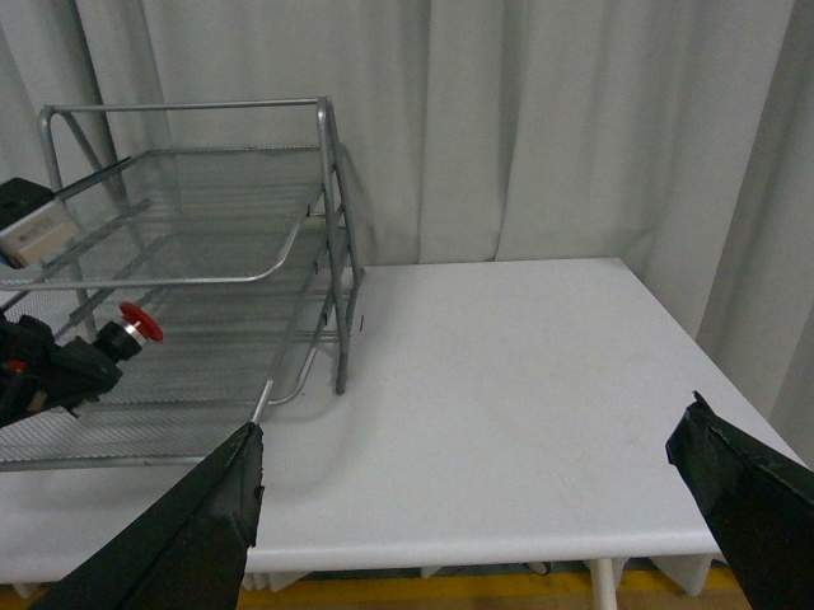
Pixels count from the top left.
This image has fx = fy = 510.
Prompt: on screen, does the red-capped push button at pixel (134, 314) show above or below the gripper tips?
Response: above

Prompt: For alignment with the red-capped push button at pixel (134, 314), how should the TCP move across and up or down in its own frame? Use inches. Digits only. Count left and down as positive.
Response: [+8.4, +4.8]

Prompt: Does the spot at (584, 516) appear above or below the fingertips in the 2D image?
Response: below

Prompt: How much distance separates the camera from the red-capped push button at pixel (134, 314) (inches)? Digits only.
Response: 14.8

